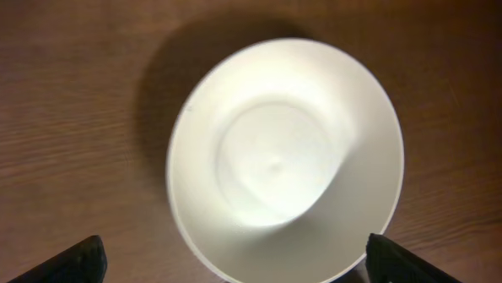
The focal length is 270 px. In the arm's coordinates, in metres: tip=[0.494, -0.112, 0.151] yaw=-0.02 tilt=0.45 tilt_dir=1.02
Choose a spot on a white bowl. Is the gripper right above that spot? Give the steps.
White bowl: pixel (285, 163)
Where the gripper would land: (192, 188)
Error right in the picture ≈ 0.093 m
Error up in the picture ≈ 0.016 m
Picture right, in the arm's axes = (cos(yaw), sin(yaw)) = (cos(-0.02), sin(-0.02)) = (1.000, -0.020)
Picture up, in the arm's axes = (-sin(yaw), cos(yaw)) = (0.020, 1.000)
Move = error right × picture right + error up × picture up = 0.093 × (1.000, -0.020) + 0.016 × (0.020, 1.000) = (0.093, 0.014) m
New position = tip + move = (0.494, -0.112) + (0.093, 0.014) = (0.587, -0.098) m
Distance to move = √(0.093² + 0.014²) = 0.094 m
Lined up (within 0.02 m)? 0.094 ≥ 0.02, so no
